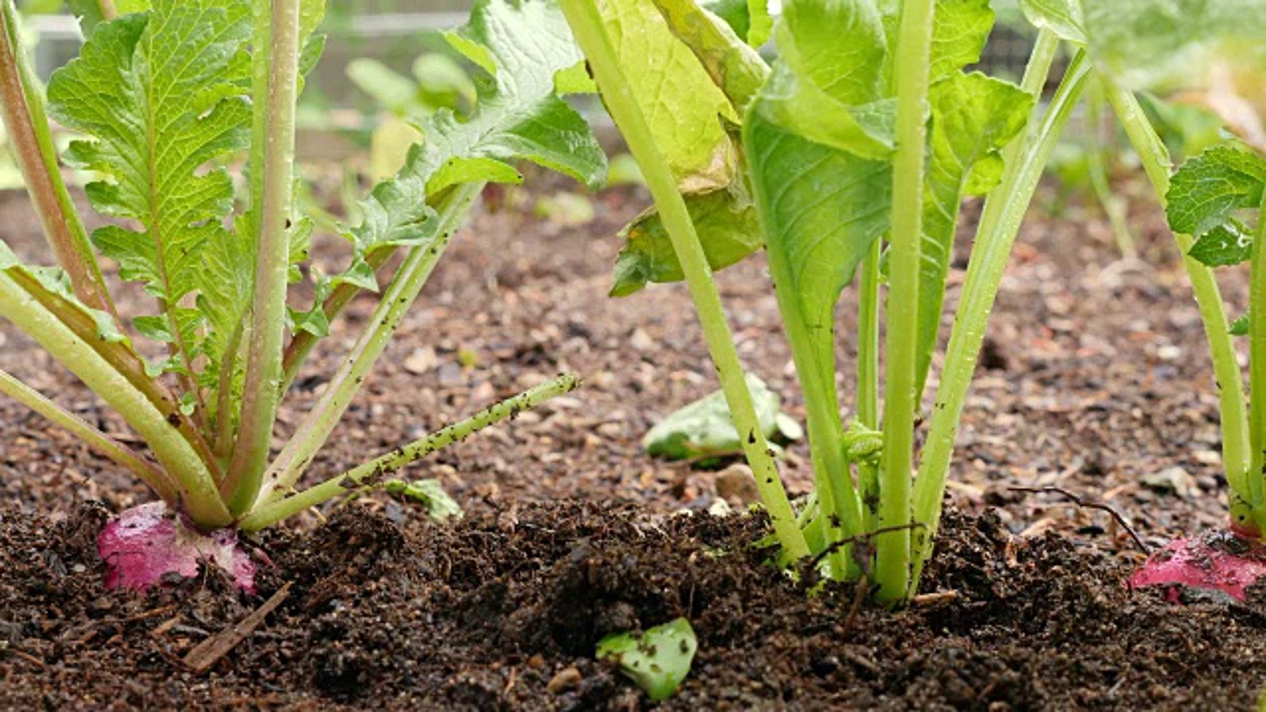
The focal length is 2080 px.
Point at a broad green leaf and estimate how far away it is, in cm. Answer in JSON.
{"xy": [960, 177], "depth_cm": 37.4}
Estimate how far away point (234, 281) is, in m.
0.41
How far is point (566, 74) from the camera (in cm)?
44.5
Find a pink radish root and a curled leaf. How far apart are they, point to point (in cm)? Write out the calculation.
Pink radish root: pixel (167, 550), depth ~ 41.2 cm
Curled leaf: pixel (717, 426), depth ~ 56.5 cm
Gap in the image plane ~ 11.7 cm
Depth gap = 56.5 - 41.2 = 15.3 cm
Distance = sqrt(gap in the image plane**2 + depth gap**2) = sqrt(11.7**2 + 15.3**2) = 19.3 cm
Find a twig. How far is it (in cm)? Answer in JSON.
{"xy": [1088, 505], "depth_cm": 41.4}
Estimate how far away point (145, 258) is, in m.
0.43
